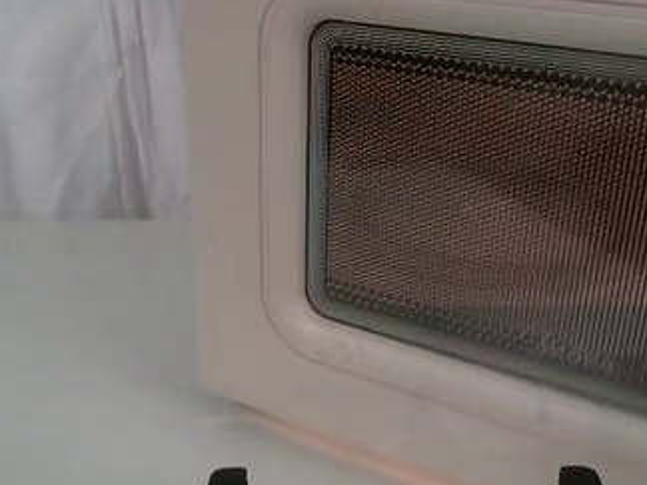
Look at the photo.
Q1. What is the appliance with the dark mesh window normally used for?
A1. Heating food

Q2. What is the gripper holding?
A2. The gripper isn't holding anything.

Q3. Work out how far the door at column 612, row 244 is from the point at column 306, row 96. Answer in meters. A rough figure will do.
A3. about 0.14 m

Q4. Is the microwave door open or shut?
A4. Shut

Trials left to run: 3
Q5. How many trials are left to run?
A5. There are 3 trials left to run.

